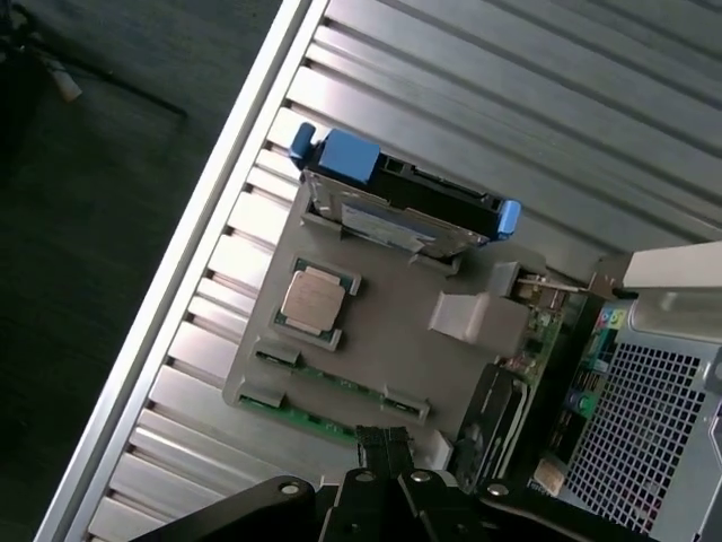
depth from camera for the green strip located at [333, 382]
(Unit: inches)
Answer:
14.0
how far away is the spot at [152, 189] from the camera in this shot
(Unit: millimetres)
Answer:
1211
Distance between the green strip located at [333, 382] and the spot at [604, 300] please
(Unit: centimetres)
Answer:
23.2
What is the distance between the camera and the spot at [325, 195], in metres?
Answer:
0.259
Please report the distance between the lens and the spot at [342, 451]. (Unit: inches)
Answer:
14.5
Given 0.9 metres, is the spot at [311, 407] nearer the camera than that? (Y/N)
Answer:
Y
